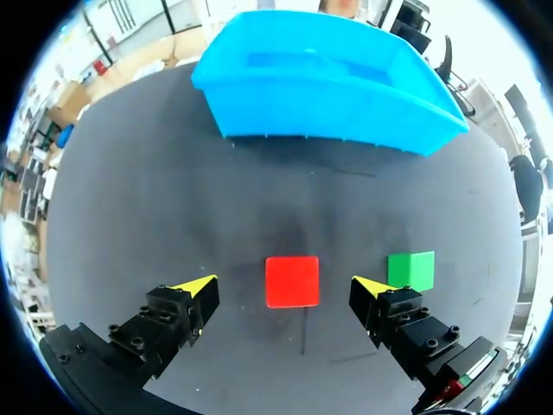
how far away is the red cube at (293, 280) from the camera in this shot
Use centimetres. About 9.6cm.
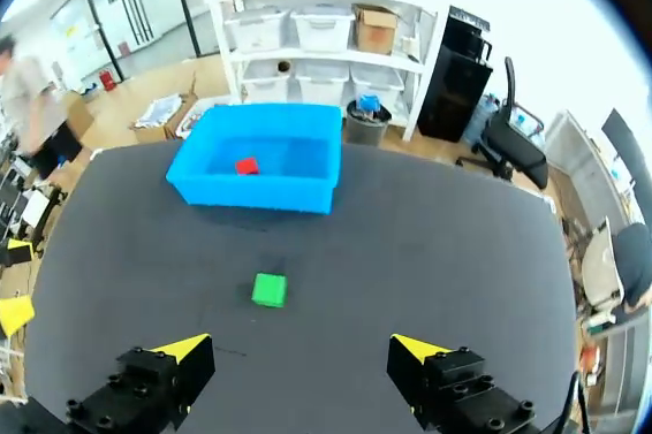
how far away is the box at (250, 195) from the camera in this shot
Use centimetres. About 29.9cm.
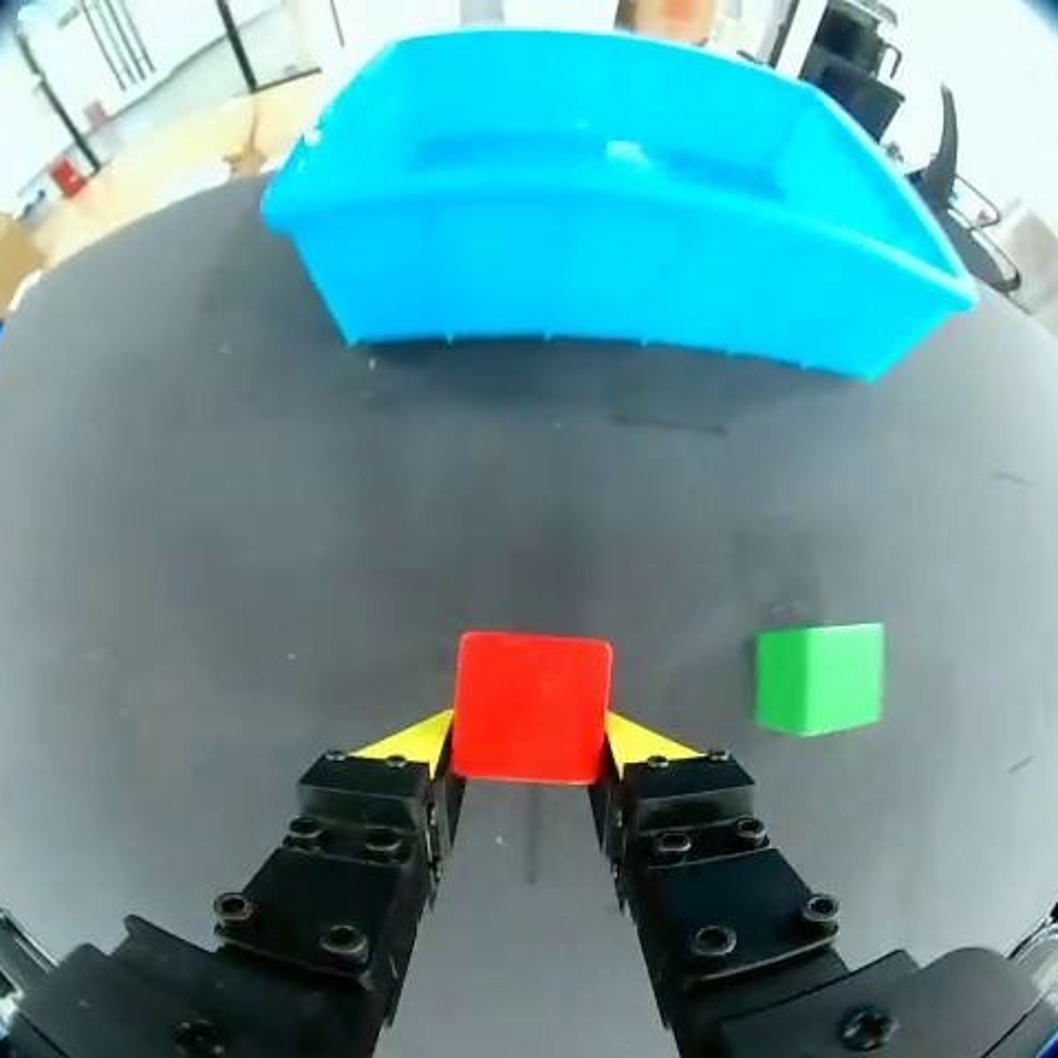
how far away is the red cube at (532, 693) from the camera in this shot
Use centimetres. About 9.3cm.
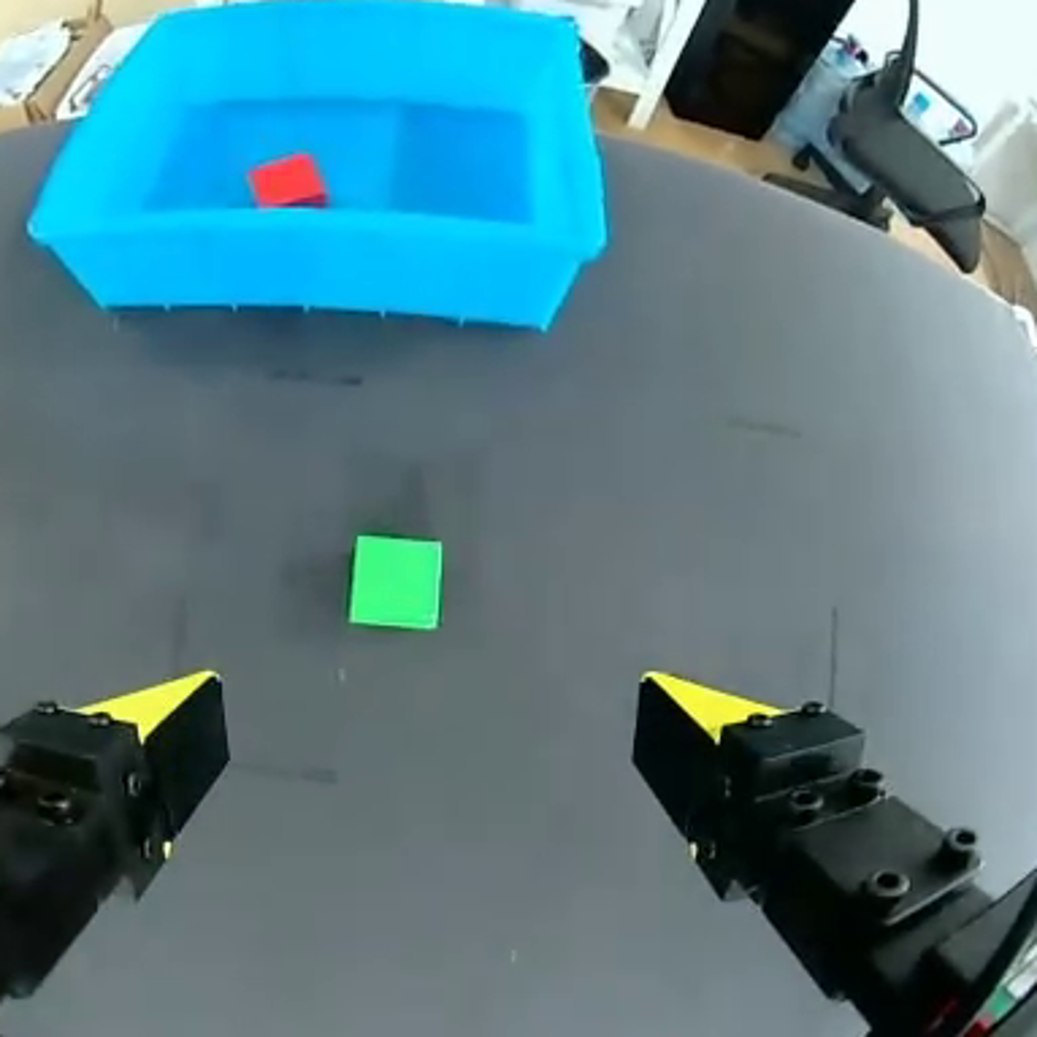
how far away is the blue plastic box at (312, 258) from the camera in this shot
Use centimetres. About 20.0cm.
